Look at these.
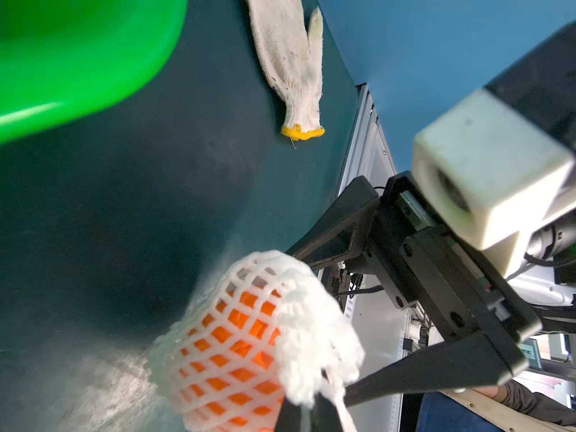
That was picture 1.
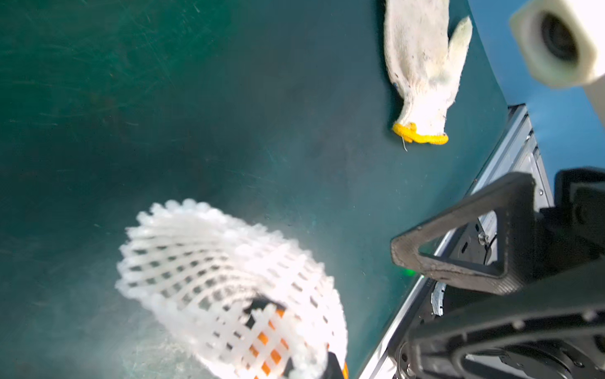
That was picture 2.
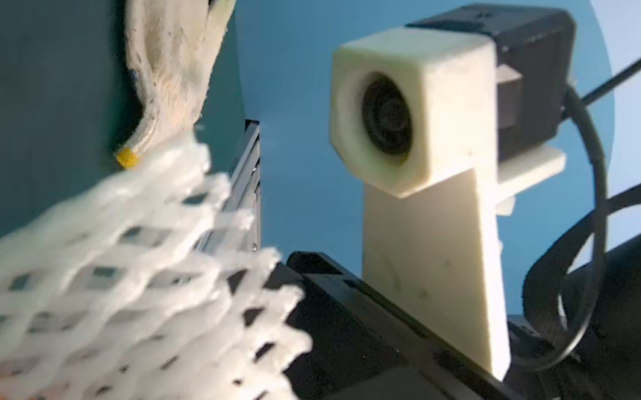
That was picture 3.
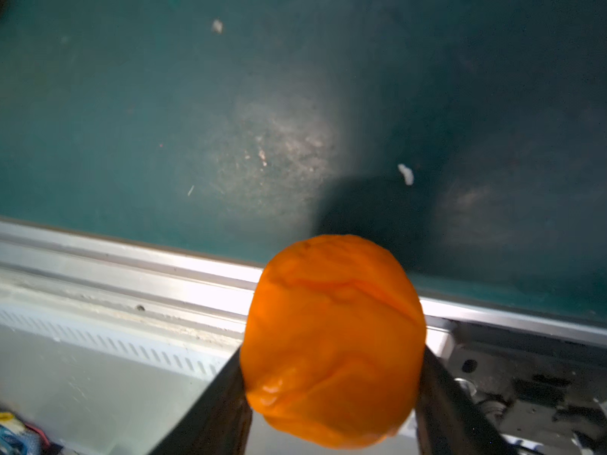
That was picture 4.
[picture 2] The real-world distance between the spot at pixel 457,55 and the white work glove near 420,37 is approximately 6.7 cm.
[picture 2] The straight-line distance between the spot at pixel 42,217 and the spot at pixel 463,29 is 40.7 cm.
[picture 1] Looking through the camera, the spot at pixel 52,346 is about 12.9 cm away.
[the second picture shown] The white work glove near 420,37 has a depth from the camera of 28.0 cm.
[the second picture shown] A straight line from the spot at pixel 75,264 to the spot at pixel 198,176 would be 7.9 cm long.
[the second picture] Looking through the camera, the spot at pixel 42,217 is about 15.1 cm away.
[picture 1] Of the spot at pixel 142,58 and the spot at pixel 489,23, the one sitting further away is the spot at pixel 489,23.
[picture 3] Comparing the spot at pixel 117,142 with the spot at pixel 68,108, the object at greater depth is the spot at pixel 117,142.
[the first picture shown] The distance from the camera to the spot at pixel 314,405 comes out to 6.8 cm.
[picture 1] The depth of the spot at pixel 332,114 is 35.3 cm.
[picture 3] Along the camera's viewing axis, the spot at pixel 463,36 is 12.5 cm out.
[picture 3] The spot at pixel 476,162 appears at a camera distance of 12.2 cm.
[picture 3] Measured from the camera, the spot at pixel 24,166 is 17.6 cm away.
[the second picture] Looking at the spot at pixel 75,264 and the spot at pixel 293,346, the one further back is the spot at pixel 75,264.
